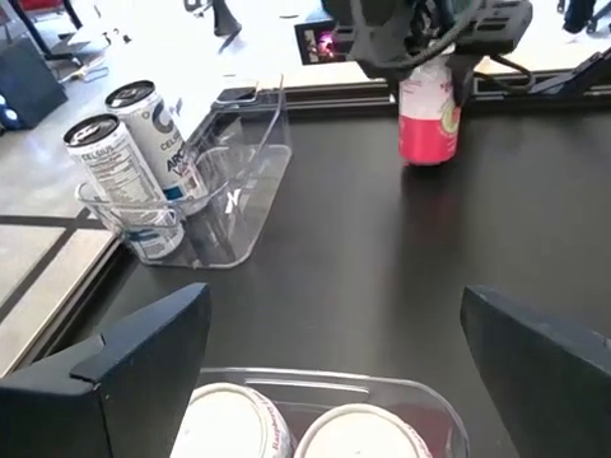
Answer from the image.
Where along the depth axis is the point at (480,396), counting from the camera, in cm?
31.0 cm

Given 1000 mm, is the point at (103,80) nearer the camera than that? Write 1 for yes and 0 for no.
0

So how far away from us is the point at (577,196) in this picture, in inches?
17.5 in

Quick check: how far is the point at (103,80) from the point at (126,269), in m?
3.385 m

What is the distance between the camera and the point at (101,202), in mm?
405 mm

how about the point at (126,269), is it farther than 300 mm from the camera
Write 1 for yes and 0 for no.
1

